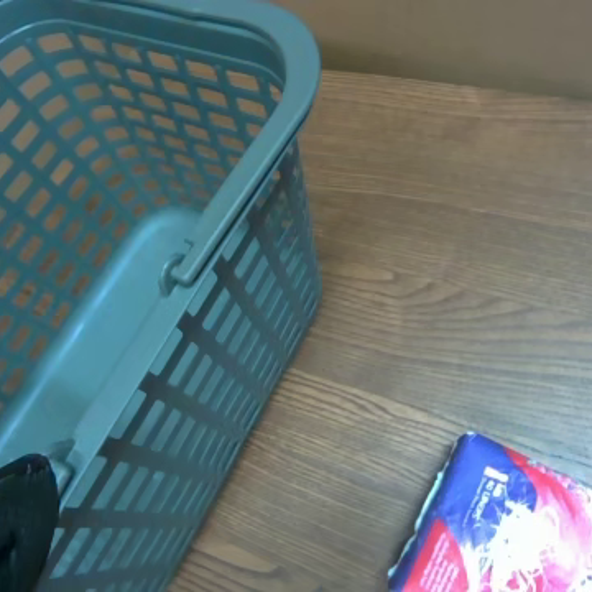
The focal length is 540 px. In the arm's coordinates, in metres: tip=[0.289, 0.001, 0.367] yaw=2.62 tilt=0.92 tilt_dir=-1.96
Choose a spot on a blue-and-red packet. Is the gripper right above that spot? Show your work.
Blue-and-red packet: pixel (510, 535)
Spot straight below the gripper: (397, 542)
Error right in the picture ≈ 0.079 m
Error up in the picture ≈ 0.003 m
Picture right, in the arm's axes = (cos(yaw), sin(yaw)) = (cos(2.62), sin(2.62)) = (-0.867, 0.498)
Picture up, in the arm's axes = (-sin(yaw), cos(yaw)) = (-0.498, -0.867)
Move = error right × picture right + error up × picture up = 0.079 × (-0.867, 0.498) + 0.003 × (-0.498, -0.867) = (-0.070, 0.037) m
New position = tip + move = (0.289, 0.001) + (-0.070, 0.037) = (0.219, 0.038) m
Distance to move = √((-0.070)² + 0.037²) = 0.079 m
Lined up (within 0.02 m)? 0.079 ≥ 0.02, so no
